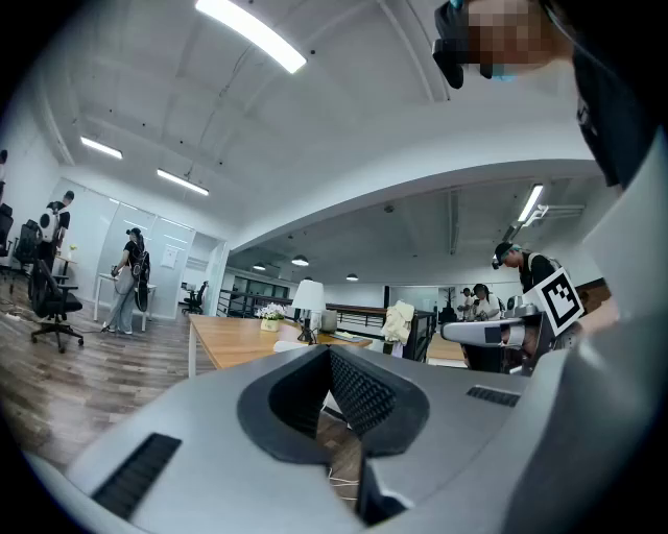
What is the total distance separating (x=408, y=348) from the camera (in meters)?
1.00

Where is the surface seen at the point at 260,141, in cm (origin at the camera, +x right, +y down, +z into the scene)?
(-132.4, -234.8, 230.1)

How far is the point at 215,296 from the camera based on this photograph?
3.65 m

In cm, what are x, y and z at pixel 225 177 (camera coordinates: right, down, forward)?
(-260.5, -222.0, 313.3)

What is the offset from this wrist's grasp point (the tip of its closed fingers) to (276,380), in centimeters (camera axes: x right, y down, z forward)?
(-3.2, -0.5, -5.3)

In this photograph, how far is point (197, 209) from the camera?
3.19m

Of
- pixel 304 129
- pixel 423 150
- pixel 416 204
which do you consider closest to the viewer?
pixel 423 150

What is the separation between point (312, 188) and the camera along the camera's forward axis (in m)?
2.25

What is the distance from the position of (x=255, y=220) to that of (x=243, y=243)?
624mm

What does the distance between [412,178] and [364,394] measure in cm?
169.8

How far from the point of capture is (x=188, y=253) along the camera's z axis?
10.197 ft

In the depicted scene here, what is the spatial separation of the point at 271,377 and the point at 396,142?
228.0cm

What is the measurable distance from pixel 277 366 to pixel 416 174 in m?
1.75

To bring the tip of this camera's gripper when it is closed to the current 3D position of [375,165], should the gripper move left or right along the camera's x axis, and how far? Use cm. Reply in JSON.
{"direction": "right", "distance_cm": 49.6}

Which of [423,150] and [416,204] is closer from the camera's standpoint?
[423,150]

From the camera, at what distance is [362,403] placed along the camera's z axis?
0.217 ft

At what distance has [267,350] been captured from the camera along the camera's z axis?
0.59m

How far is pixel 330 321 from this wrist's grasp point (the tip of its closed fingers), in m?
1.17

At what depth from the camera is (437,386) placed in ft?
0.15

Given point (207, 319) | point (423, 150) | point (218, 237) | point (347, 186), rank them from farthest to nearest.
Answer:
point (218, 237) > point (347, 186) > point (423, 150) > point (207, 319)

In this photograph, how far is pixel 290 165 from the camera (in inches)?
110.53

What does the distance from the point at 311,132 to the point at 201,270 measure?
174.73 inches

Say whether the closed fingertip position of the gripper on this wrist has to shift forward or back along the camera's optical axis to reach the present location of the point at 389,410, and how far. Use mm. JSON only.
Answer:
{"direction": "back", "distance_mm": 60}

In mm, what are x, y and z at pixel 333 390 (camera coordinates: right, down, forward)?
(1, 85, 93)

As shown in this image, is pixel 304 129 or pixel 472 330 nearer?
pixel 472 330

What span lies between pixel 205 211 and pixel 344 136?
12.555 ft

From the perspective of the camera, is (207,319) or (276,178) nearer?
(207,319)
